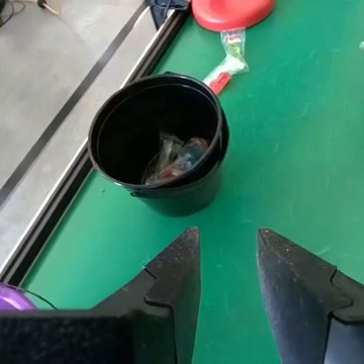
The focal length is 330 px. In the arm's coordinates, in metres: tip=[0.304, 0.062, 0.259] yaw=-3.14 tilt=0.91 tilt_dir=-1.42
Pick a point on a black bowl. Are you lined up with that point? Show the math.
Black bowl: at (162, 141)
Going straight down, the gripper lands at: (260, 337)
Gap right in the image ≈ -0.107 m
Gap up in the image ≈ 0.240 m
Image right, in the arm's axes = (cos(yaw), sin(yaw)) = (cos(-3.14), sin(-3.14)) = (-1.000, -0.002)
Image up, in the arm's axes = (-sin(yaw), cos(yaw)) = (0.002, -1.000)
Move = gap right · image right + gap up · image up = -0.107 · (-1.000, -0.002) + 0.240 · (0.002, -1.000) = (0.107, -0.240) m
New position = tip + move = (0.304, 0.062) + (0.107, -0.240) = (0.411, -0.178) m
Length of the move = √(0.107² + (-0.240)²) = 0.263 m
Lined up (within 0.02 m)? 0.263 ≥ 0.02, so no
